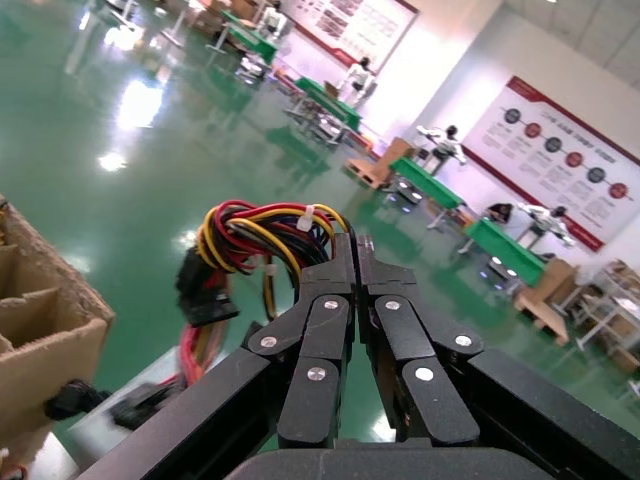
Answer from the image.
> Can you tell how far the spot at pixel (17, 457) is from the camera?
A) 0.5 metres
B) 1.0 metres
C) 0.7 metres
D) 0.3 metres
A
> Estimate how far from the lens the spot at pixel (617, 378) is.
A) 12.0 metres
B) 23.6 metres
C) 3.1 metres
D) 6.1 metres
D
> Depth to the spot at pixel (301, 44), please.
A) 4.3 metres
B) 1.1 metres
C) 8.6 metres
D) 2.2 metres
C
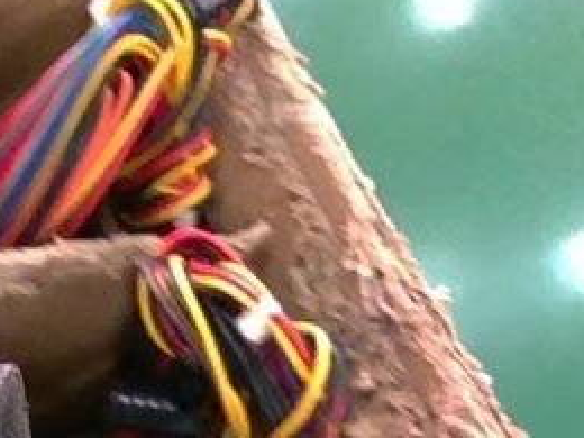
> Can you tell how far the spot at pixel (120, 86) is from the camera?
A) 0.5 metres
B) 0.2 metres
C) 2.1 metres
D) 1.0 metres
B
> Estimate how far from the lens the spot at pixel (234, 194) is. No need to be exact.
0.3 metres.
> Depth to the spot at pixel (25, 243), please.
A) 0.4 metres
B) 0.2 metres
B
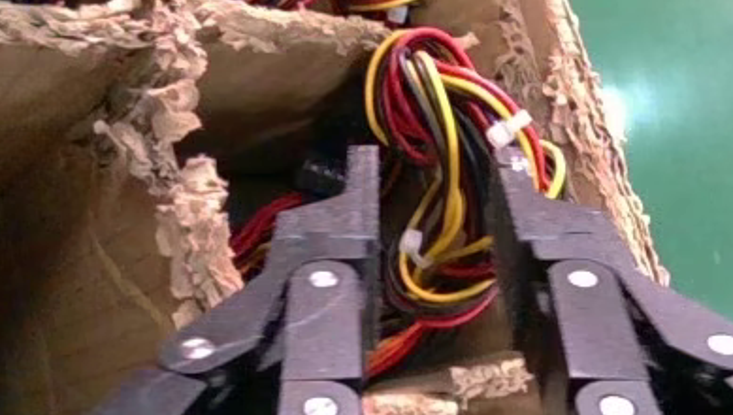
> Can you tell how far the spot at pixel (424, 127) is from the camera?
A) 0.2 metres
B) 0.1 metres
C) 0.4 metres
A
> Estimate how far from the lens the spot at pixel (31, 272) is.
A) 0.2 metres
B) 0.6 metres
C) 0.1 metres
D) 0.4 metres
A
> Depth to the spot at pixel (315, 49), please.
A) 0.1 metres
B) 0.2 metres
B
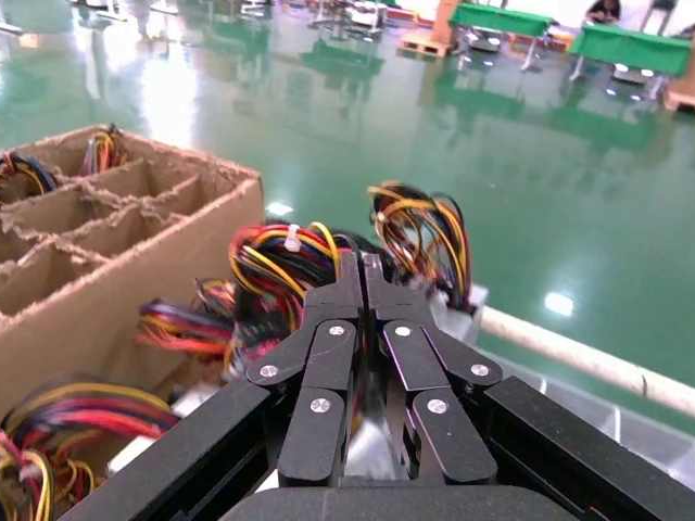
> Can you tell how far the spot at pixel (384, 202) is from the camera?
A) 0.2 metres
B) 0.4 metres
C) 0.3 metres
B
> Estimate how far from the lens the spot at pixel (8, 395) is. No need to be exact.
0.3 metres.
> Depth to the spot at pixel (593, 37), please.
A) 5.8 metres
B) 3.3 metres
A
